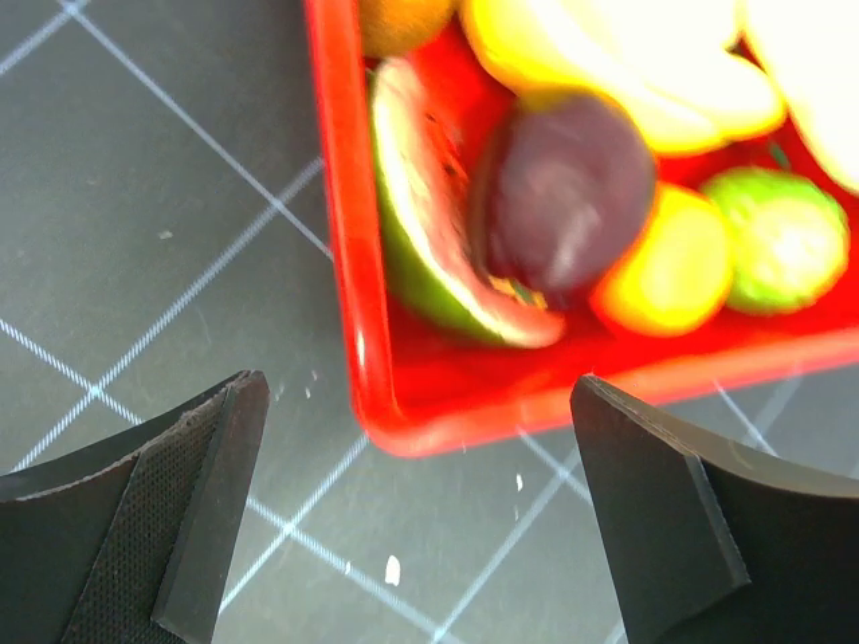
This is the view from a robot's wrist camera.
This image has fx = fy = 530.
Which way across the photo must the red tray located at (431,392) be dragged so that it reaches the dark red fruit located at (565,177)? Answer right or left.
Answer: right
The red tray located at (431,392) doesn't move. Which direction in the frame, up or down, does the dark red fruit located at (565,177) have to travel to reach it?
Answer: down
